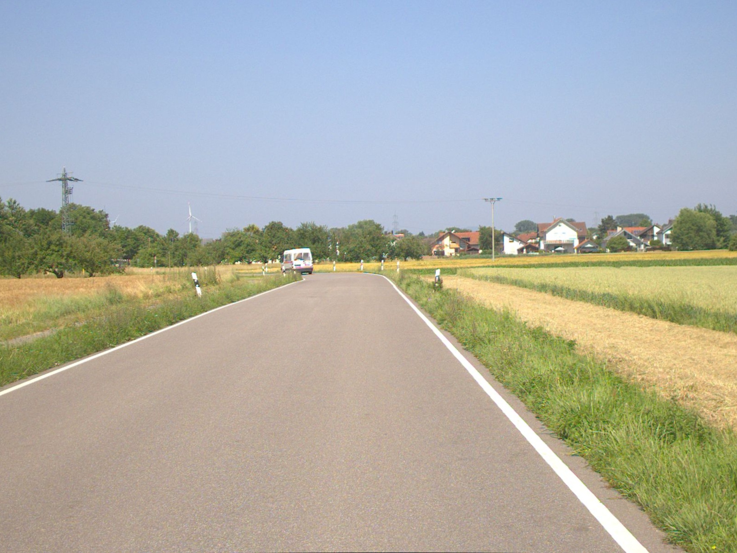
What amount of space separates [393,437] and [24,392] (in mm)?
6911

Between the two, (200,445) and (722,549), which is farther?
(200,445)

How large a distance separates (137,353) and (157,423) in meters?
10.7

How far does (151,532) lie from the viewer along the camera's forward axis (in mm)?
8466

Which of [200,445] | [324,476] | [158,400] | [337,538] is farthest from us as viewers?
[158,400]

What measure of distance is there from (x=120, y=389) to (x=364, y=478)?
7906 mm

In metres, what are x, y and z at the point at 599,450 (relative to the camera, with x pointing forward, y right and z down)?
(11.58, 1.69, 1.27)

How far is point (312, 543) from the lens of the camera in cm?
820

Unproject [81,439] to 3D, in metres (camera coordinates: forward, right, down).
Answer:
(13.05, -2.37, 1.34)

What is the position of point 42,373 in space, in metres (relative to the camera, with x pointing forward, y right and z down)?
(20.88, -4.31, 1.28)

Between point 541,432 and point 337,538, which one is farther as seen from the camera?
point 541,432

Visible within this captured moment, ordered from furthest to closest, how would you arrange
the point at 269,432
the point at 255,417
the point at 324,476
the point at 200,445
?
the point at 255,417 > the point at 269,432 > the point at 200,445 > the point at 324,476

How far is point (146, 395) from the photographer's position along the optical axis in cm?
1690

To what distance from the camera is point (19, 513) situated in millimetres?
9384

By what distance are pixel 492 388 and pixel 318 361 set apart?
4.15 m

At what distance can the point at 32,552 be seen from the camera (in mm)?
7995

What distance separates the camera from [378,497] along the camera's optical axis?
9.70 m

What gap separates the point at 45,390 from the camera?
18299mm

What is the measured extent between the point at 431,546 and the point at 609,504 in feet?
5.78

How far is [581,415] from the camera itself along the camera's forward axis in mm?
12820

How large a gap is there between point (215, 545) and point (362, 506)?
1.44 meters

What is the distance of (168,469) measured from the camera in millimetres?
10939
